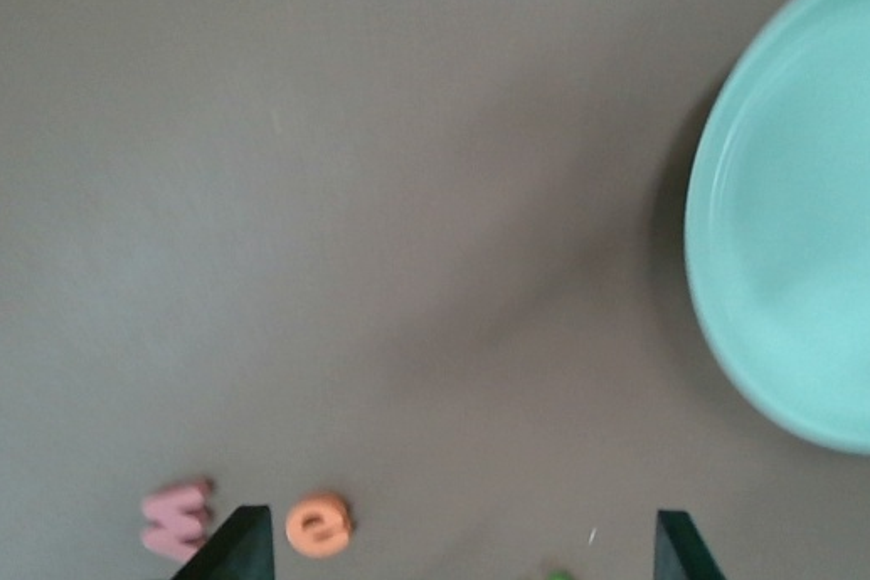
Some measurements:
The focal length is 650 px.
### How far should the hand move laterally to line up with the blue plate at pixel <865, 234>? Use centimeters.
Compared with the fingertips, the blue plate at pixel <865, 234> sits off to the side by 16.1 cm to the right.

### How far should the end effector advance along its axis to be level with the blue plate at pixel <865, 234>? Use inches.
Depth-wise, along the approach, the blue plate at pixel <865, 234> lies in front of the fingers by 4.6 in.

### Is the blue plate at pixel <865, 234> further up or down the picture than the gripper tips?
The blue plate at pixel <865, 234> is further up in the picture.

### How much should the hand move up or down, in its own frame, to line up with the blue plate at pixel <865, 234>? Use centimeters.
The up/down move of the end effector in its own frame that lines it up with the blue plate at pixel <865, 234> is 6.9 cm up.

